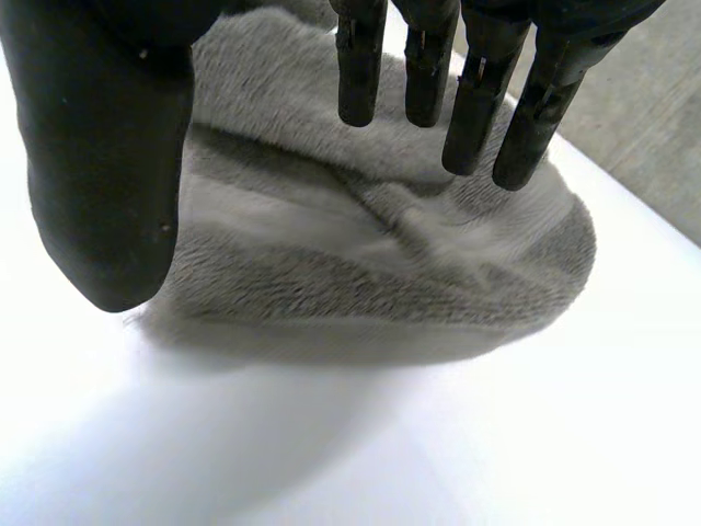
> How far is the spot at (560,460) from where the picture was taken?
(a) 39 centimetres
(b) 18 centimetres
b
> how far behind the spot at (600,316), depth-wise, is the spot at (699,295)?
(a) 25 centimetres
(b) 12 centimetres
b
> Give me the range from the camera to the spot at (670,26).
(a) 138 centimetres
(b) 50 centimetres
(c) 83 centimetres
b
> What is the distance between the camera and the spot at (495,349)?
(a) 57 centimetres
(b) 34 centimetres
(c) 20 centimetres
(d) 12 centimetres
c
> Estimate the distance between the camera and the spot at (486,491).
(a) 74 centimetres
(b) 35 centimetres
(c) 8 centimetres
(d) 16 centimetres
d
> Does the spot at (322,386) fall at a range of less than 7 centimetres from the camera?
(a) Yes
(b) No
b
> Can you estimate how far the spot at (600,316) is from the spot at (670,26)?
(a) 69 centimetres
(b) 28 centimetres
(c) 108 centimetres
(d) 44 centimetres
d
